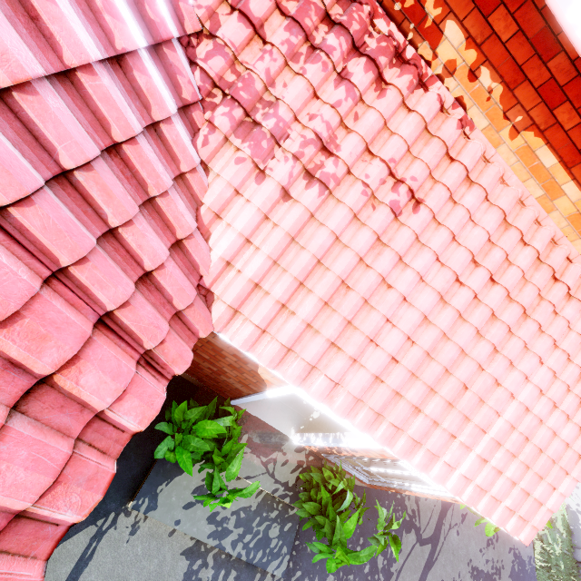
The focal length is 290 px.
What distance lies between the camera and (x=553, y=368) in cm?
360

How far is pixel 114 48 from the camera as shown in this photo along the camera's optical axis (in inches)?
71.8

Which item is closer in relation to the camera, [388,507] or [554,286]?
[554,286]

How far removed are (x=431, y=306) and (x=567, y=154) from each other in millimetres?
1908

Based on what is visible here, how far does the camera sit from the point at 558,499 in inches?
159

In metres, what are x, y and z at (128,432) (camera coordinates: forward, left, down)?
(2.09, 1.16, 1.02)

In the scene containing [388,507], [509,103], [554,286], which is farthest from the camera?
[388,507]

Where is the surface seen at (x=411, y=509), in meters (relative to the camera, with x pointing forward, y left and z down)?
(7.36, -3.07, 5.55)

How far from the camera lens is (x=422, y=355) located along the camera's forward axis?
3.22 metres

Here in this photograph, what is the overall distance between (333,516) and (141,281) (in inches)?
181

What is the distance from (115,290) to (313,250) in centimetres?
167

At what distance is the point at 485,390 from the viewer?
346cm

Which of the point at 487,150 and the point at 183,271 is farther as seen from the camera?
the point at 487,150

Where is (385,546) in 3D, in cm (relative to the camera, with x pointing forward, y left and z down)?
(456, -149, 401)

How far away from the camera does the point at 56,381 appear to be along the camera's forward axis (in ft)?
5.44

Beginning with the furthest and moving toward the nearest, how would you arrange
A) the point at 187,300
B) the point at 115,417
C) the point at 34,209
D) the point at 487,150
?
the point at 487,150, the point at 187,300, the point at 115,417, the point at 34,209

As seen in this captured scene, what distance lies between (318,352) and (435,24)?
3.12 m

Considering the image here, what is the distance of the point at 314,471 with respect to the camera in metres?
5.23

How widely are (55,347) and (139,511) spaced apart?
424 cm

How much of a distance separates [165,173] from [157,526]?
5.27 metres

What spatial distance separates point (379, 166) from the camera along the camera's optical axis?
2.78 metres

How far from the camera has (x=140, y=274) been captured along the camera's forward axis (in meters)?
2.09
